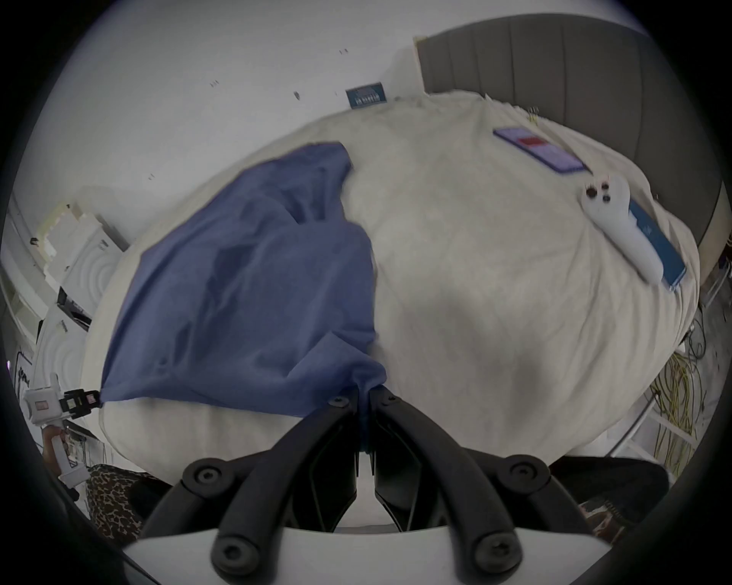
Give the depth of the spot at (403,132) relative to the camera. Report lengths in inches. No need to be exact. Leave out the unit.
13
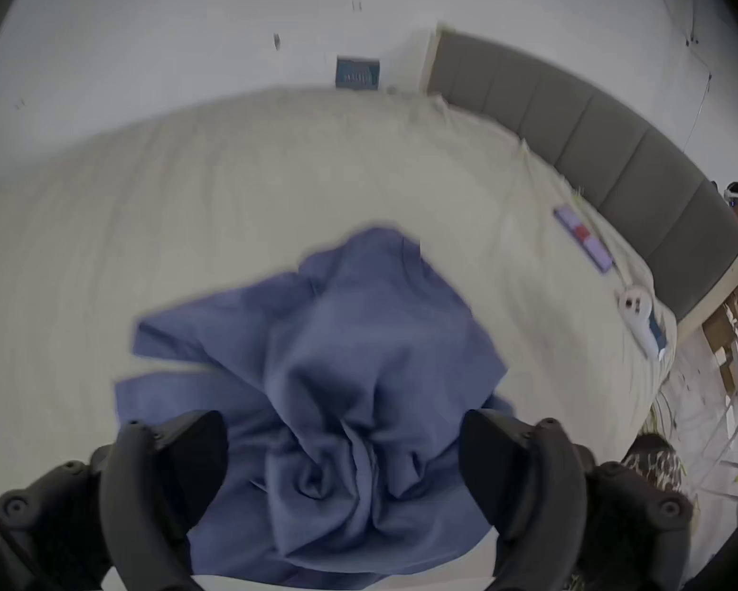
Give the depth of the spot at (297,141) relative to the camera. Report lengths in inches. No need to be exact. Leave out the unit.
17
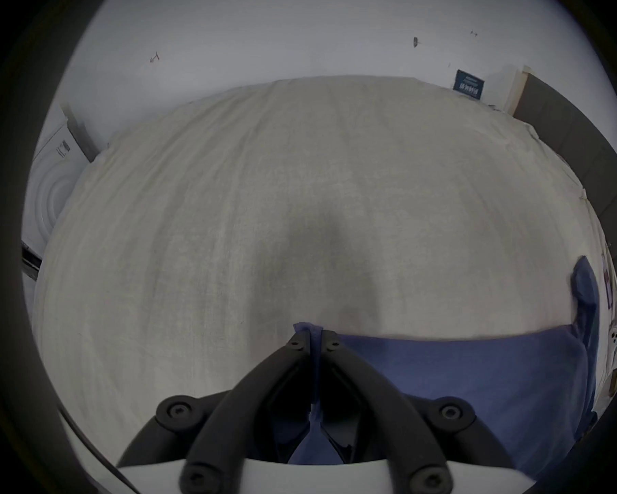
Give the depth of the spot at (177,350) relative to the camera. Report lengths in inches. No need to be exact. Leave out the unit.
5
